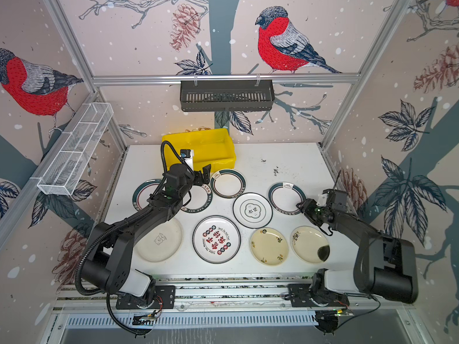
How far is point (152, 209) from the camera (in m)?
0.587
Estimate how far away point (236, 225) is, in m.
0.920
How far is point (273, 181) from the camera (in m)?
1.087
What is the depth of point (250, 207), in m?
0.977
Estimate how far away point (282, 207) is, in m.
0.977
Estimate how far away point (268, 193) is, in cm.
101.3
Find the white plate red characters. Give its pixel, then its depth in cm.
(216, 239), 88.0 cm
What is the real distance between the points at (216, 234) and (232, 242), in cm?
7.4
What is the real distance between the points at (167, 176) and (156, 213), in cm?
12.5
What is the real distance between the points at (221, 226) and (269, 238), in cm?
20.7
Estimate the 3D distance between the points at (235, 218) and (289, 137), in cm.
62.2
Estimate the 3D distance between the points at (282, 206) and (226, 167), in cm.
34.2
